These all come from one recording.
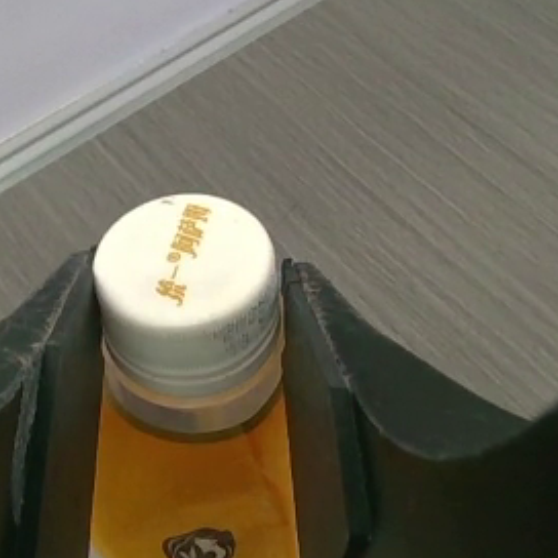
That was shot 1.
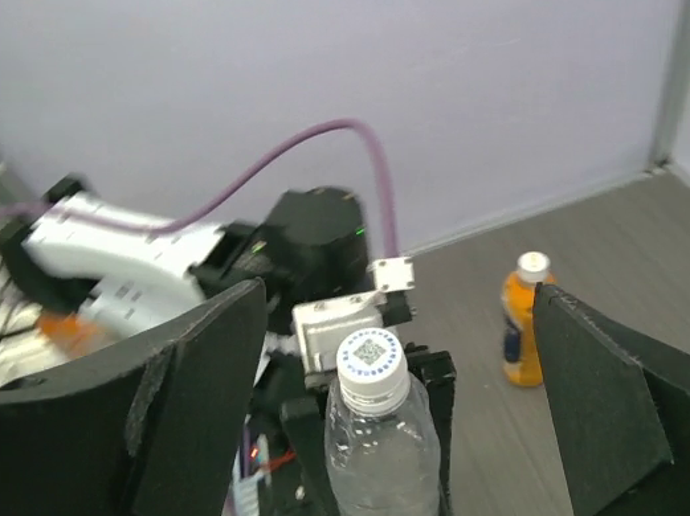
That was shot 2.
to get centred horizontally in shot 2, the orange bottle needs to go left.
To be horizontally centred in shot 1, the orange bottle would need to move right.
